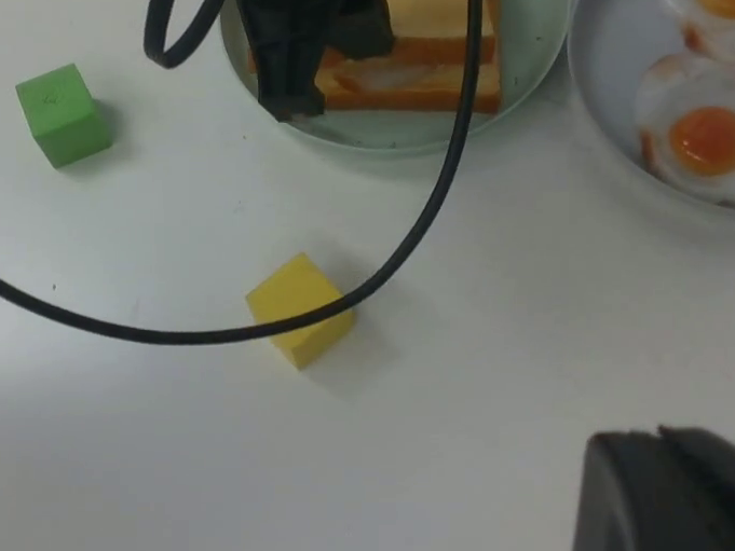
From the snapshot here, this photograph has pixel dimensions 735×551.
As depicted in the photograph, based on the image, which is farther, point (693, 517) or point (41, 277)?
point (41, 277)

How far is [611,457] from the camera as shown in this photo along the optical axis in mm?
105

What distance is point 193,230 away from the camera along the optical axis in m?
0.509

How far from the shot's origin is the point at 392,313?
1.599 feet

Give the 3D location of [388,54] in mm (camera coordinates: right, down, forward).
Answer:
(10, -105, 469)

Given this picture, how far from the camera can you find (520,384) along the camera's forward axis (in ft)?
1.549

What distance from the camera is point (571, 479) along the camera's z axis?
455 millimetres

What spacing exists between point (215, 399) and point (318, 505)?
0.235ft

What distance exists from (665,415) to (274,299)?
0.185 meters

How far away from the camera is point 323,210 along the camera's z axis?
0.511 metres

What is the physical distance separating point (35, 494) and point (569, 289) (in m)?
0.277

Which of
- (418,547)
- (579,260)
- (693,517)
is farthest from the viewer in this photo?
(579,260)

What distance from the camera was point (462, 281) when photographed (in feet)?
1.618

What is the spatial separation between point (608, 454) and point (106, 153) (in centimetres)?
46.4

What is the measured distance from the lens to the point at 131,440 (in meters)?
0.467

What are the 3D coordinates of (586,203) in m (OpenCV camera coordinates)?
(0.109, -0.036, 0.507)

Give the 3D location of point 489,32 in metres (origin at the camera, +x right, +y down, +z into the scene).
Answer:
(0.060, -0.122, 0.500)

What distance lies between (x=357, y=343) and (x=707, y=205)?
0.176 metres

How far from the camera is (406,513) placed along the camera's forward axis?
0.451 m

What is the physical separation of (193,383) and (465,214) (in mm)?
162

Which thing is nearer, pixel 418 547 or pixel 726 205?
pixel 418 547

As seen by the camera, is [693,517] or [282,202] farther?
[282,202]

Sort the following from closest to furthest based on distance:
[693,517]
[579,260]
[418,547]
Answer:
[693,517], [418,547], [579,260]
